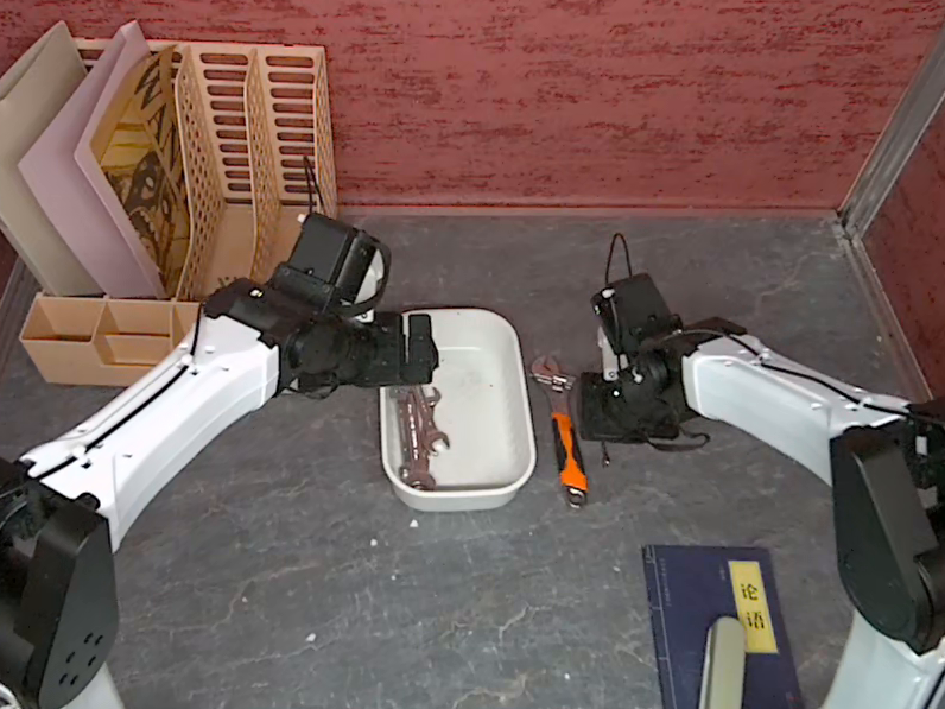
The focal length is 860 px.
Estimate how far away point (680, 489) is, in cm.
96.5
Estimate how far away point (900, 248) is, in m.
1.17
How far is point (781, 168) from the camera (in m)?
1.21
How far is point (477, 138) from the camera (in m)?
1.17
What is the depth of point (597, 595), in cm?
89.2
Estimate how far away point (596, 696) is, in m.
0.83
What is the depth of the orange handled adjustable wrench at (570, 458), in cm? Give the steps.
Endpoints: (560, 413), (579, 502)
Actual size ~ 10.6 cm
Size in the image = sqrt((579 - 560)**2 + (502 - 413)**2) = 91 px
Distance from the camera = focal length * actual size / size in the image = 860 * 10.6 / 91 = 100.2 cm
